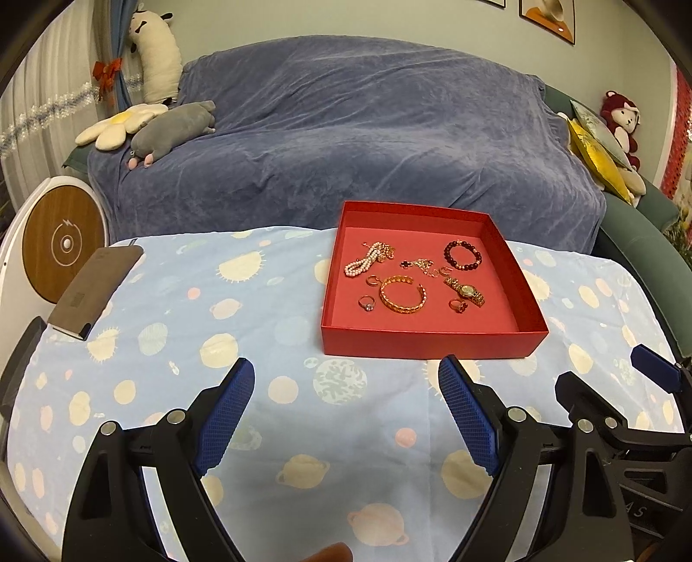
[INFO] distance from camera to the point at column 226, row 488: 16.5 cm
[INFO] the point at column 124, row 264 vs the point at column 233, row 395 nearer: The point at column 233, row 395
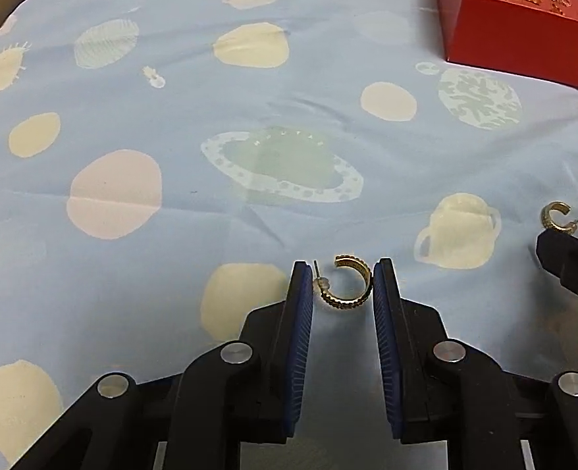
[INFO] distance from camera to the point at column 173, row 457: 5.3 cm
[INFO] the point at column 232, row 26 vs the point at column 460, row 298 nearer: The point at column 460, row 298
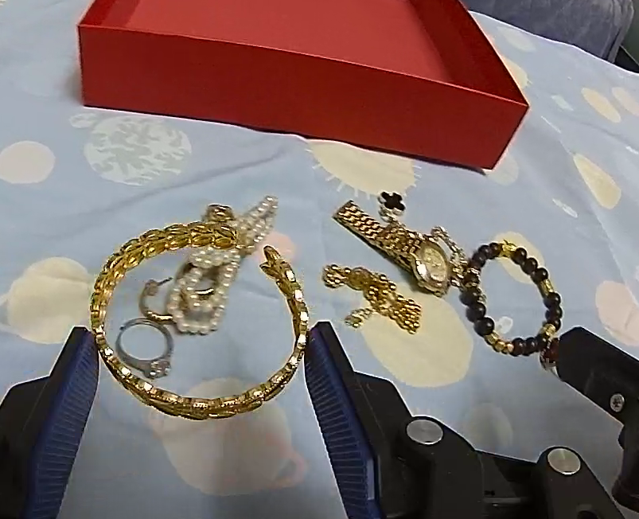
[INFO] distance from camera to the point at column 192, row 331: 17.3 cm
[INFO] the point at column 34, row 341 vs the point at column 445, row 347 nearer: The point at column 34, row 341
